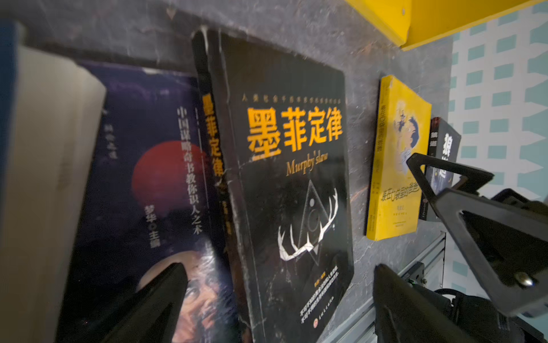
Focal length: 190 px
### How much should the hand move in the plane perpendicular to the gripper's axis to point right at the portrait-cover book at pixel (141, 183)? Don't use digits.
Left three inches; up one inch.

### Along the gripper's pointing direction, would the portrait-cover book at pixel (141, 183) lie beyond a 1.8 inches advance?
Nope.

